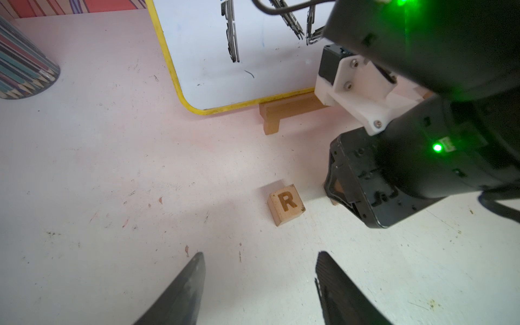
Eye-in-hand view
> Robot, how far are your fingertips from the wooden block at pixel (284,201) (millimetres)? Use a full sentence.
Right now, the wooden block at pixel (284,201) is 97 mm from the gripper tips.
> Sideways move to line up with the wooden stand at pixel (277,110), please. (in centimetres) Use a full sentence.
The lateral move that lines the hand up with the wooden stand at pixel (277,110) is 1.9 cm to the right.
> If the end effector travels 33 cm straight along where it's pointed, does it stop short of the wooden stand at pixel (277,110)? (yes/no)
no
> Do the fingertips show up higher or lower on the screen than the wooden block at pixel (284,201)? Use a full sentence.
In the photo, the fingertips appear lower than the wooden block at pixel (284,201).
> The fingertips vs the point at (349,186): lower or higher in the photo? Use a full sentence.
The fingertips are lower in the photo.
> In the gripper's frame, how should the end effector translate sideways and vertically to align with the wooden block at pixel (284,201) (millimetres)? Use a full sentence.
The gripper should go 25 mm to the right and 33 mm down.
